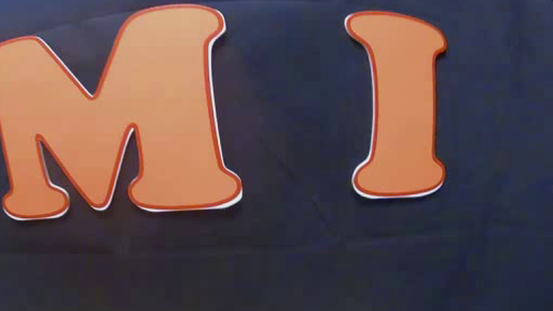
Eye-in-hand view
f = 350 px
1. How much distance separates the camera from the point at (x=304, y=89)?
44.3 cm.
2. What's the distance to the point at (x=308, y=91) from the camera position?
44.5 cm.
3. Is the camera more than 20 cm away from the point at (x=203, y=35)? Return a boolean.
True
4. Estimate the distance from the camera to the point at (x=202, y=239).
46.1 cm.
5. Need depth of the point at (x=381, y=46) from the camera.
44.8 cm.
